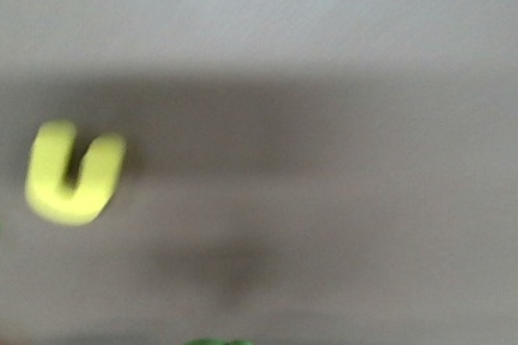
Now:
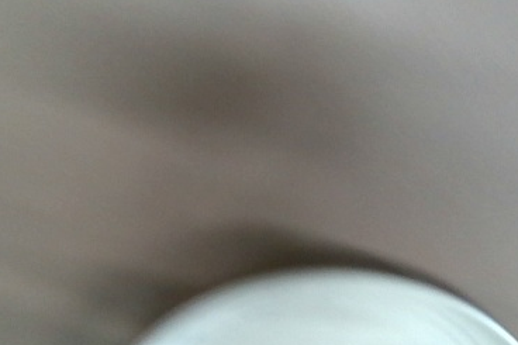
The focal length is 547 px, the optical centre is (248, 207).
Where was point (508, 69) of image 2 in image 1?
out of view
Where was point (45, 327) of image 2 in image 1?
out of view
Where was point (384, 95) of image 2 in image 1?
out of view
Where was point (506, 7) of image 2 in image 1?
out of view
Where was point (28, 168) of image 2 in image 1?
out of view
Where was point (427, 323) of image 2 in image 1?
out of view
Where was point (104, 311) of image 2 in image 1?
out of view
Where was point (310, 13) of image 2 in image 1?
out of view
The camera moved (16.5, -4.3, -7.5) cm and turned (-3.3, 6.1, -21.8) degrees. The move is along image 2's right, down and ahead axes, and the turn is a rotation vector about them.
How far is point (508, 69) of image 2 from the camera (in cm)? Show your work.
Same point in image 1: out of view, so can't triangulate
Depth ≈ 19.6 cm
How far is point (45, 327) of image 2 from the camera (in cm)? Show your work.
Same point in image 1: out of view, so can't triangulate
Depth ≈ 24.2 cm
